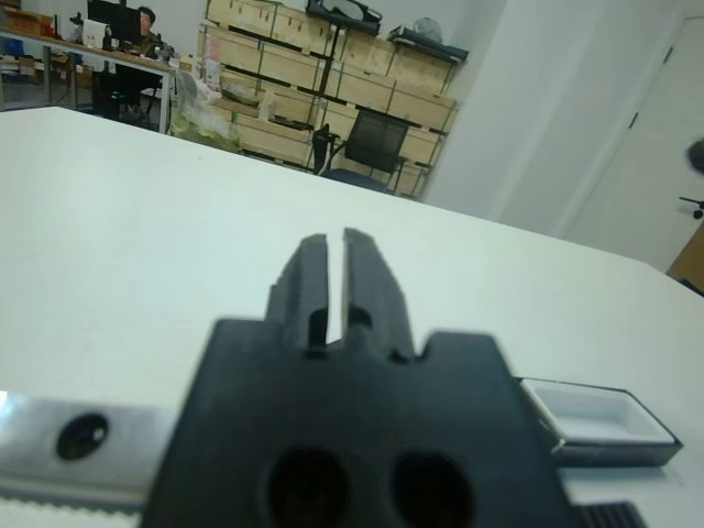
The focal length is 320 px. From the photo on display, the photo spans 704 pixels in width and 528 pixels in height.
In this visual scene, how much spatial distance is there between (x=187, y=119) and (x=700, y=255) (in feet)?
9.888

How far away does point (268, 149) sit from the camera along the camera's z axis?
8.901 feet

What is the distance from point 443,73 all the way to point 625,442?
3083mm

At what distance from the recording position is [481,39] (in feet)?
7.371

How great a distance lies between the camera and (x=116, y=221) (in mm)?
297

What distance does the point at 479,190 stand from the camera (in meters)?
2.451

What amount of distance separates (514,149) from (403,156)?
89.6 centimetres

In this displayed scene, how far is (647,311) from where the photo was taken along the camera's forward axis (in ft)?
1.602

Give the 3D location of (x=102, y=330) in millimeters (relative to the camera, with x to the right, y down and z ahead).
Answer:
(-134, 37, 186)

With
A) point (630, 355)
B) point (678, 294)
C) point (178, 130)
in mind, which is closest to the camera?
point (630, 355)

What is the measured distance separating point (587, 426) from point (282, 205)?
1.313 feet

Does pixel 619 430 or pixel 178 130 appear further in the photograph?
pixel 178 130

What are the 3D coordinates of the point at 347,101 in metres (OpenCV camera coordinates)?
(0.095, -1.384, 2.724)

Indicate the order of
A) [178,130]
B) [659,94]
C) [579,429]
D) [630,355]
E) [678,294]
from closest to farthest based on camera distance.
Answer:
[579,429] → [630,355] → [678,294] → [659,94] → [178,130]

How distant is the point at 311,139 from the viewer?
2.689m

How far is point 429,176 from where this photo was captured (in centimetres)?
274.2

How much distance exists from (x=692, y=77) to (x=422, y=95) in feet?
5.359

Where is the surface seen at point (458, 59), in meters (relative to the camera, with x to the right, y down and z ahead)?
(0.957, -1.615, 2.525)

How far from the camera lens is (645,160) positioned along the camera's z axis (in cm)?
181.0

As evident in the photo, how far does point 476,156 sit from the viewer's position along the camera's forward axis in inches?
93.62

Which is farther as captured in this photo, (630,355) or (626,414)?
(630,355)

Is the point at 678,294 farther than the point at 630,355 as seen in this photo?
Yes

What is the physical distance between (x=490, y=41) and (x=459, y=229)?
7.196 feet
